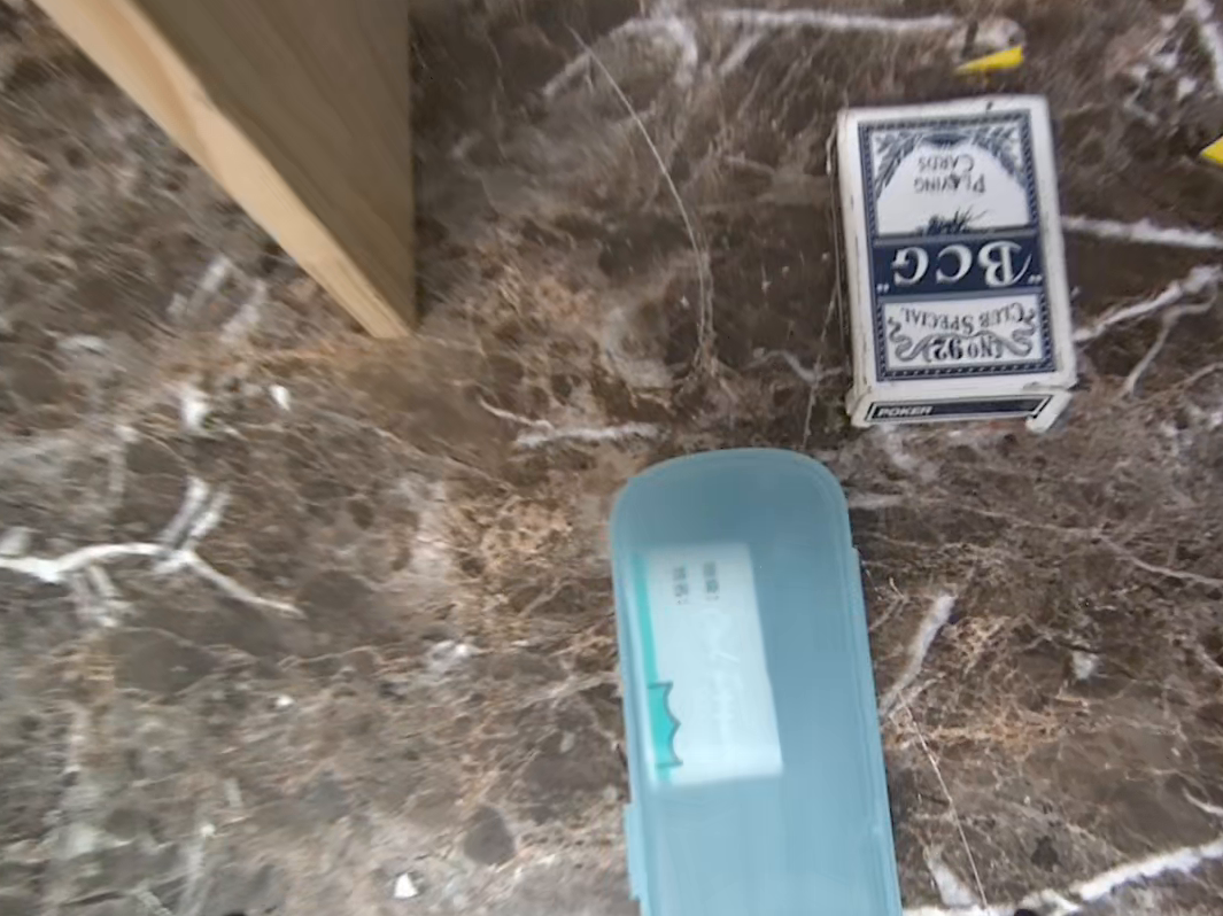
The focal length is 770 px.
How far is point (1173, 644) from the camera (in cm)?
24.4
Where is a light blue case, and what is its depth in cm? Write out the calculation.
Pixel: (761, 852)
Endpoints: (627, 841), (887, 810)
Apparent span = √((887 − 627)² + (841 − 810)²) = 262 px
Actual span ≈ 7.7 cm
Distance = focal length × actual span / apparent span = 770 × 7.7 / 262 = 22.6 cm
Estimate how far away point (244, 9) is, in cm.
16.1
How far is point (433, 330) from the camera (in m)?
0.269
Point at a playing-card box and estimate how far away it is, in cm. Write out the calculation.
Pixel: (953, 245)
Endpoints: (947, 102), (964, 418)
Apparent span = √((964 − 947)² + (418 − 102)²) = 316 px
Actual span ≈ 9.5 cm
Distance = focal length × actual span / apparent span = 770 × 9.5 / 316 = 23.1 cm
